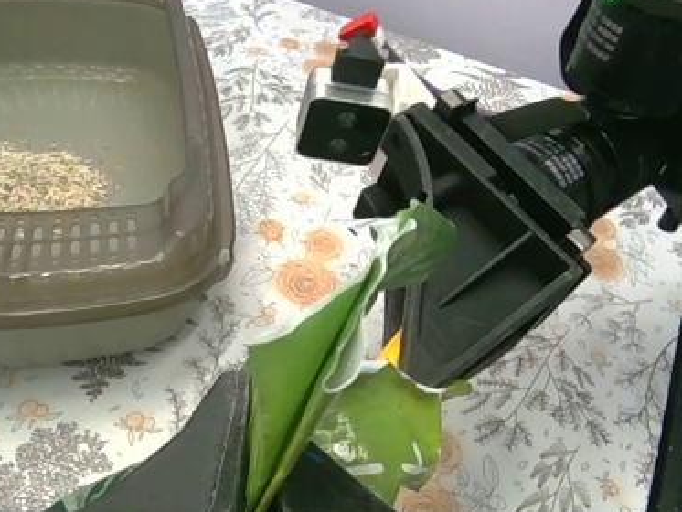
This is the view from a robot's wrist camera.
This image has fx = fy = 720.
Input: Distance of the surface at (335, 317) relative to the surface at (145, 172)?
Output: Straight line: 46.1 cm.
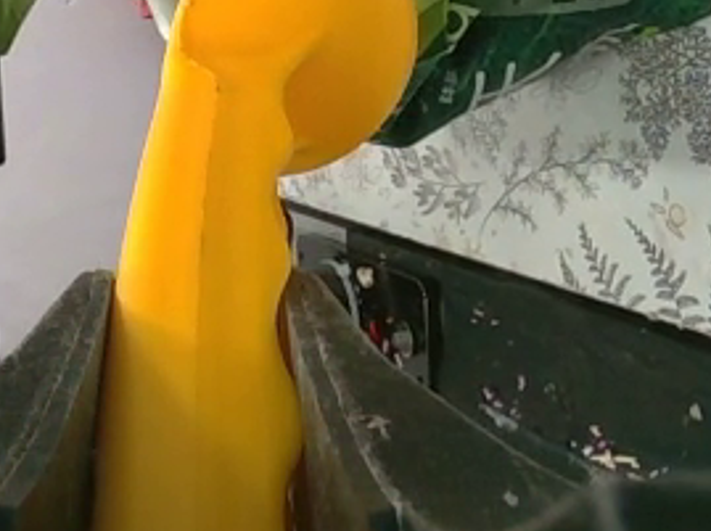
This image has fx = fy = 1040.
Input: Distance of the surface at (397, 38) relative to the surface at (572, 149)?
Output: Straight line: 23.2 cm.
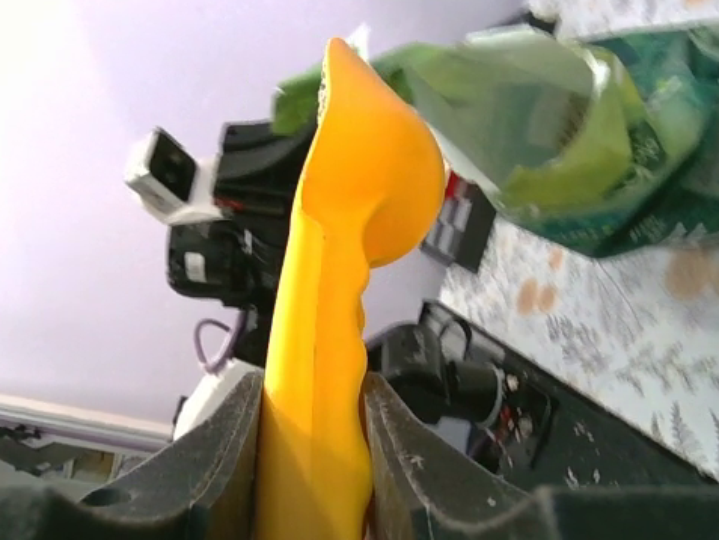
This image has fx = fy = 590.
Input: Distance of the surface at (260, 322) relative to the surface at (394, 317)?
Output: Straight line: 44.0 cm.
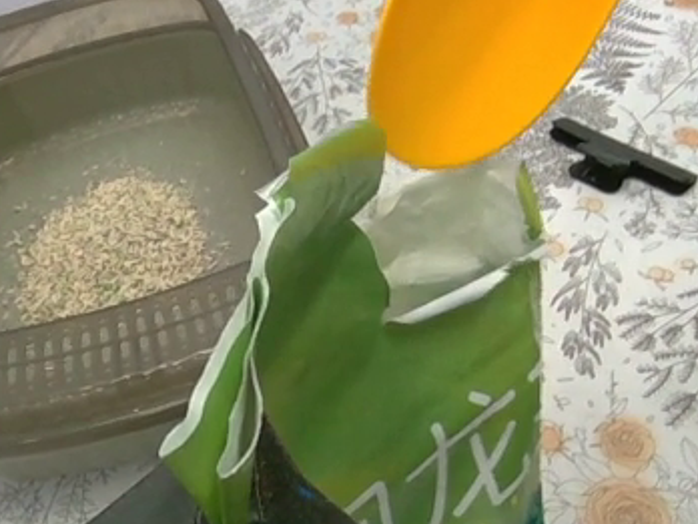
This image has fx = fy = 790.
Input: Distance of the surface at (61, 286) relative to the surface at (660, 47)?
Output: Straight line: 48.3 cm.
